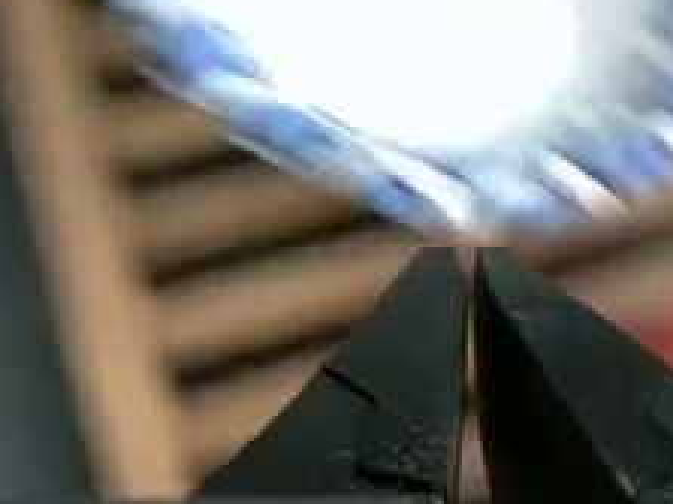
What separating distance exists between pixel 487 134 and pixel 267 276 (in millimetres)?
68

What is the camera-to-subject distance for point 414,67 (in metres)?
0.251

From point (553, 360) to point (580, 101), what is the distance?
183mm

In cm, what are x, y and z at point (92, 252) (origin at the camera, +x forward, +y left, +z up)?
(24.7, 5.9, 0.1)

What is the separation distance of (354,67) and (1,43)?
0.100 m

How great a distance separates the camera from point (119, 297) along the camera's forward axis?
0.806ft

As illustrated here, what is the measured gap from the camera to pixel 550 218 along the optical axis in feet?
0.744

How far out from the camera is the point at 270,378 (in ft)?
0.842

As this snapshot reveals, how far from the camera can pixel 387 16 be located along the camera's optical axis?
10.16 inches

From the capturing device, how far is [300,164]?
223 mm

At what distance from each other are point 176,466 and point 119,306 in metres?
0.040

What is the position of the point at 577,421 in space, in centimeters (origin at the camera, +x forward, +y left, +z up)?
(6.9, -1.7, -1.1)

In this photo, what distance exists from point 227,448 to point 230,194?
6.5 cm

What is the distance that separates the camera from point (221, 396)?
0.835 ft

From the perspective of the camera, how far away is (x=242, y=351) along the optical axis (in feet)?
0.854

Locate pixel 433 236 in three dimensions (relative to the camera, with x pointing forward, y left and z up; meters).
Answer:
(0.261, -0.026, 0.004)

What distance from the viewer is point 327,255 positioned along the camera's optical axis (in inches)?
10.42
